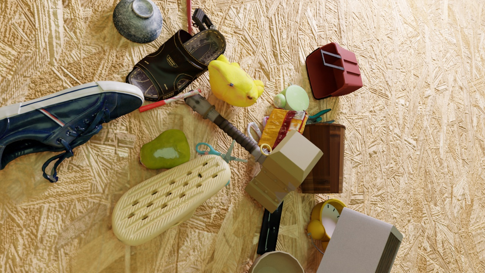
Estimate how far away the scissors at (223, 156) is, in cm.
78.0
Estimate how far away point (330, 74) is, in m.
0.922
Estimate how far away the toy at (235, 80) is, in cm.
80.1
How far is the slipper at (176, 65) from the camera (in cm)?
79.5
